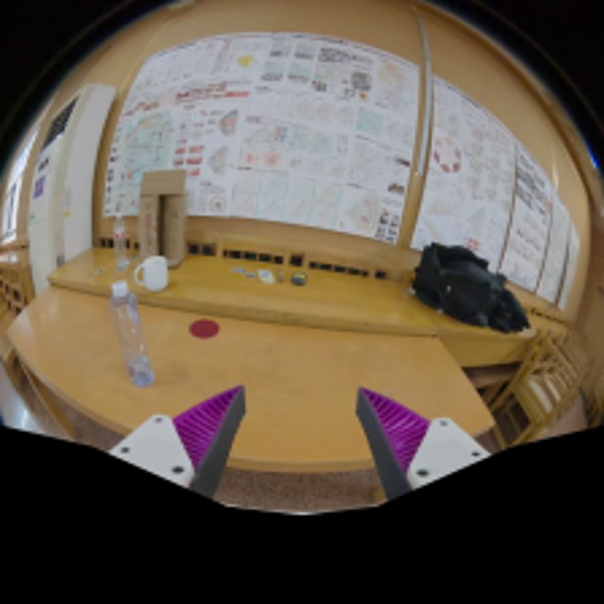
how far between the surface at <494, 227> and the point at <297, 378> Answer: approx. 157 centimetres
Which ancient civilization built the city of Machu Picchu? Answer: Machu Picchu was built by the Inca civilization.
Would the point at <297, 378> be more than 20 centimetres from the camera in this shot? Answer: yes
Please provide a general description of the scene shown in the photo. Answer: The photo shows an indoor room with a light wooden table and a long wooden surface behind it, on which several everyday items rest. Large printed sheets cover much of the wall in the background. Two gripper fingers with purple ribbed parts extend into the view from the bottom.
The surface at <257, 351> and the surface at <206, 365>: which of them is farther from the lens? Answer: the surface at <257, 351>
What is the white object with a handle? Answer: It is a white mug.
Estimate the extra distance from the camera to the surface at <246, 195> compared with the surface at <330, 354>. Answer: approx. 34 centimetres
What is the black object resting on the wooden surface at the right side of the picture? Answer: It appears to be a black bag or a bundle of black fabric.
